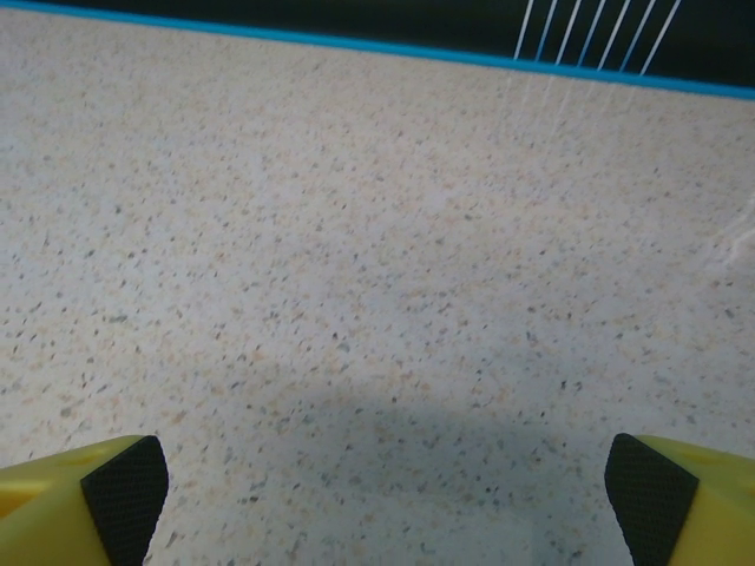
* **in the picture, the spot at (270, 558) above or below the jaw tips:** below
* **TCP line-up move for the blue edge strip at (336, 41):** left: 3.9 cm, up: 8.7 cm
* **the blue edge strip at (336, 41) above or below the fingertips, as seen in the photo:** above
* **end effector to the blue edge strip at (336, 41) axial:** 37.0 cm
